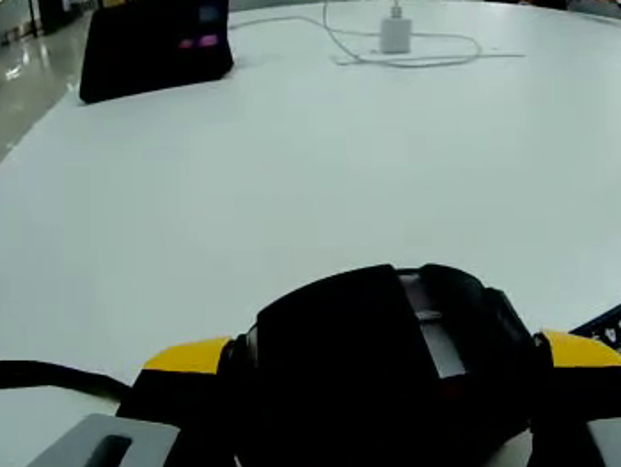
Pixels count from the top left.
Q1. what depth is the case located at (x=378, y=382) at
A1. About 68mm from the camera.

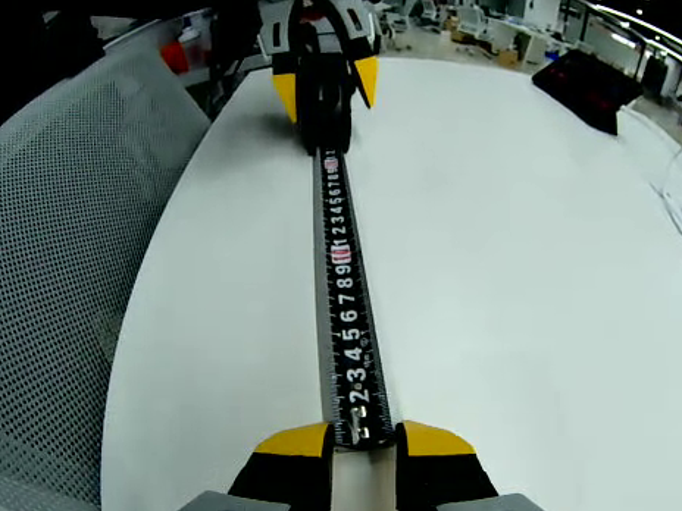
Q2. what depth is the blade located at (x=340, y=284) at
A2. About 163mm from the camera.

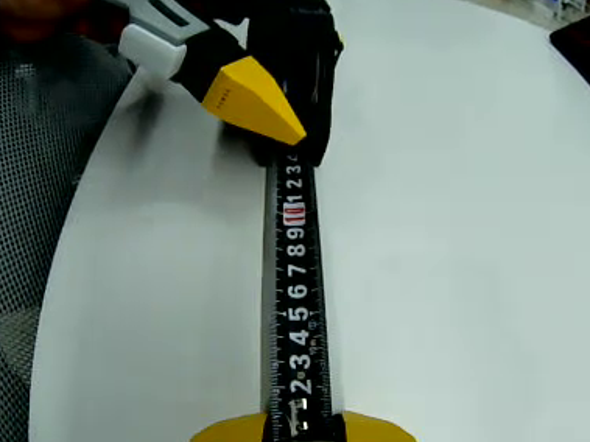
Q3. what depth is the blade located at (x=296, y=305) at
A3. About 121mm from the camera.

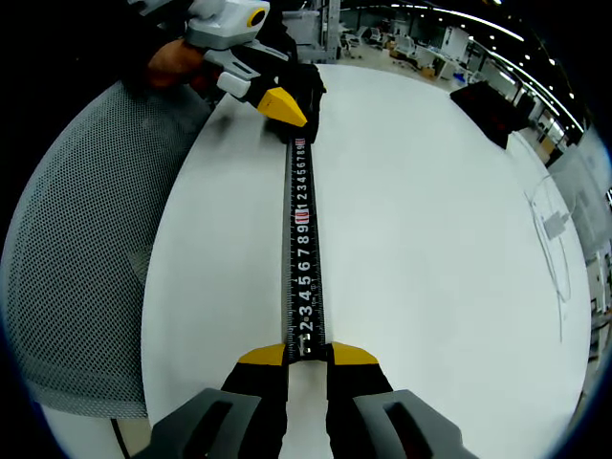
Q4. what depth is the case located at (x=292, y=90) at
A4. About 173mm from the camera.

